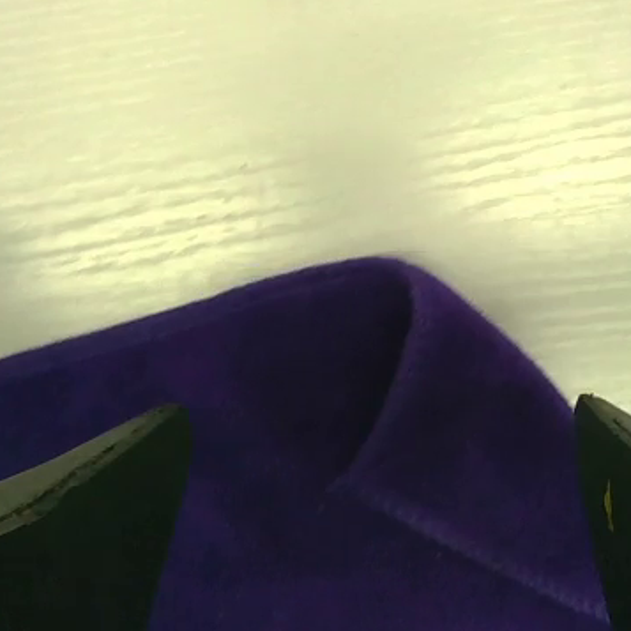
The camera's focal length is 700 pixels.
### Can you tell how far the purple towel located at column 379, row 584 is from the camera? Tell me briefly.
About 188 mm from the camera.

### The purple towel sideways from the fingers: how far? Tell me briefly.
2 mm to the left, roughly.

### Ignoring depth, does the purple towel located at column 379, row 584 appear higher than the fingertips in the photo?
No.

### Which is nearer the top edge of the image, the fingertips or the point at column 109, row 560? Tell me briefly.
The fingertips are nearer the top of the image than the point at column 109, row 560.

